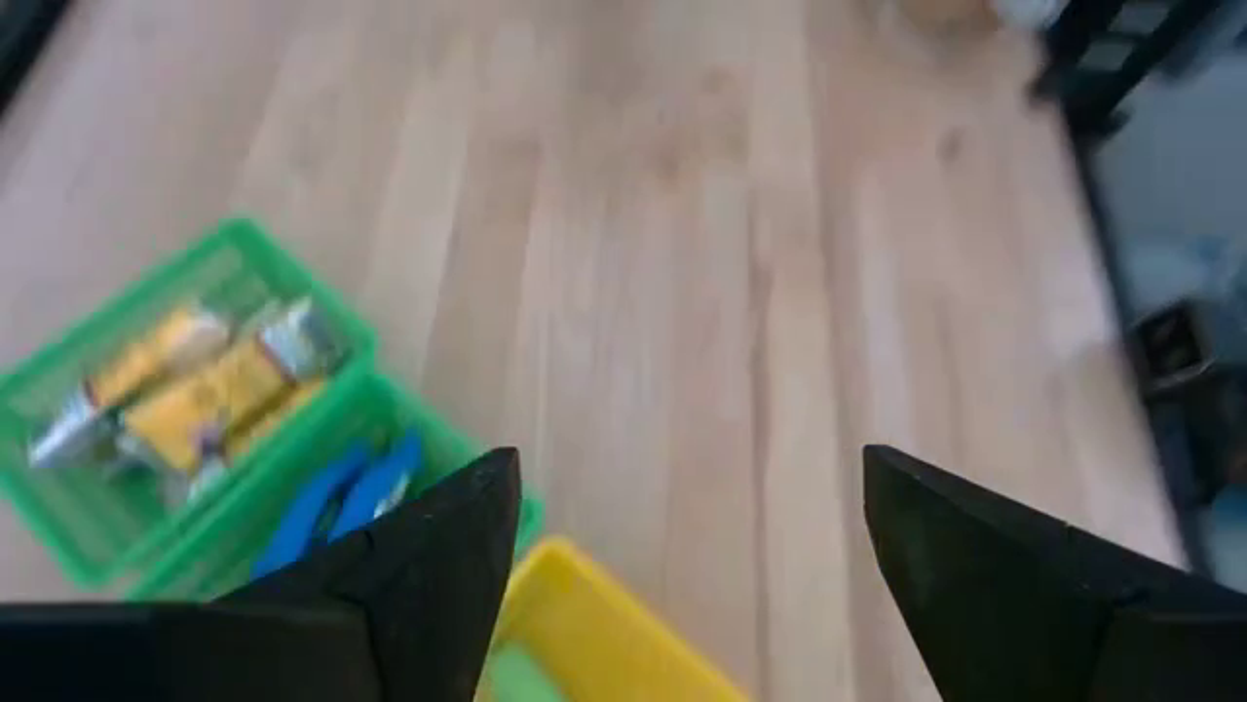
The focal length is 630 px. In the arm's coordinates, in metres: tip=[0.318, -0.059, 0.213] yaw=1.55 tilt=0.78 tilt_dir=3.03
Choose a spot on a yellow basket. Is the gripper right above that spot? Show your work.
Yellow basket: pixel (593, 628)
Going straight down, the gripper lands at: (613, 583)
Gap right in the picture ≈ -0.011 m
Gap up in the picture ≈ -0.022 m
Picture right, in the arm's axes = (cos(yaw), sin(yaw)) = (cos(1.55), sin(1.55)) = (0.021, 1.000)
Picture up, in the arm's axes = (-sin(yaw), cos(yaw)) = (-1.000, 0.021)
Move = gap right × picture right + gap up × picture up = -0.011 × (0.021, 1.000) + (-0.022) × (-1.000, 0.021) = (0.022, -0.011) m
New position = tip + move = (0.318, -0.059) + (0.022, -0.011) = (0.340, -0.070) m
Distance to move = √(0.022² + (-0.011)²) = 0.025 m
Lined up (within 0.02 m)? 0.025 ≥ 0.02, so no
